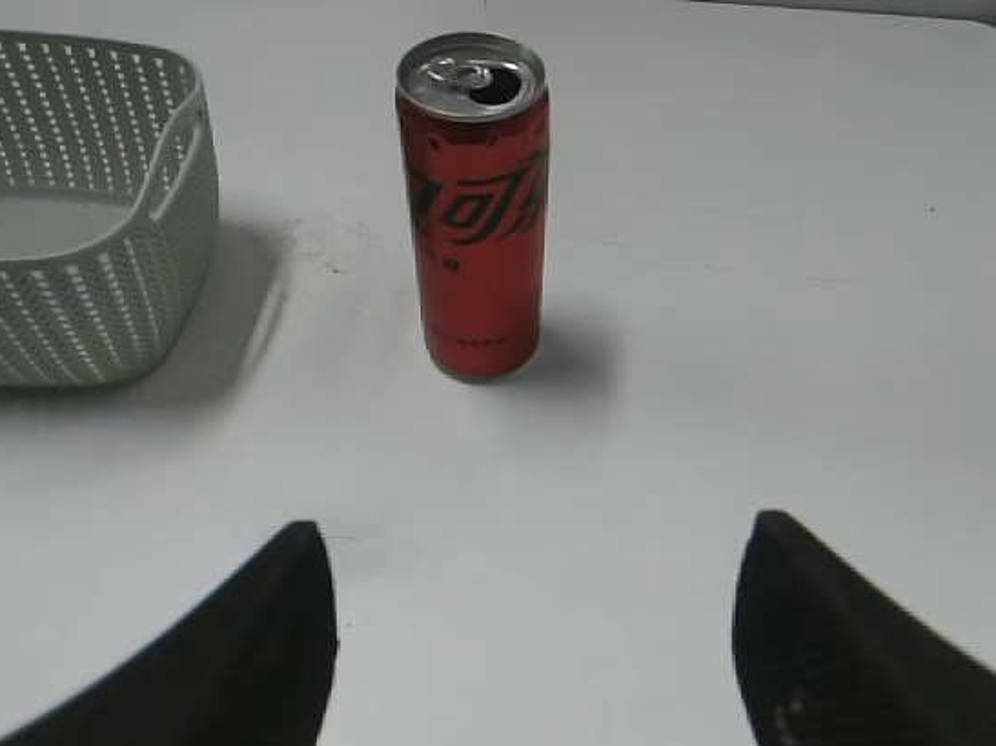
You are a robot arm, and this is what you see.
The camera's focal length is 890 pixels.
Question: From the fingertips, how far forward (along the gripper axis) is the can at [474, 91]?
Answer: Estimated 22.6cm.

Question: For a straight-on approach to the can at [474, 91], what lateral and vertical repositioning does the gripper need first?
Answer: Roughly 1.8cm left and 4.3cm up.

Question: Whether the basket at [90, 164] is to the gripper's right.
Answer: no

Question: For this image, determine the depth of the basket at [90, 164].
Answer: It's 44.9cm away.

